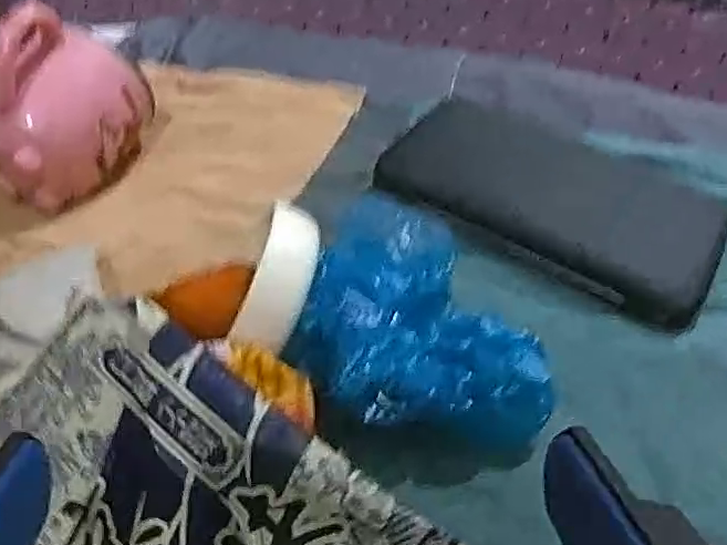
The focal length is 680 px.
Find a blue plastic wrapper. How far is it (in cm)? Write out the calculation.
Pixel: (386, 348)
Edge pixels: (314, 284), (552, 390)
Size in the image = sqrt((552 - 314)**2 + (390 - 284)**2) = 261 px
Physical size ~ 7.9 cm
Distance = focal length * physical size / size in the image = 680 * 7.9 / 261 = 20.6 cm
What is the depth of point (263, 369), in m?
0.19
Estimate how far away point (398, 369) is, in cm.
19.4
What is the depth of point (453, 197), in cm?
27.6
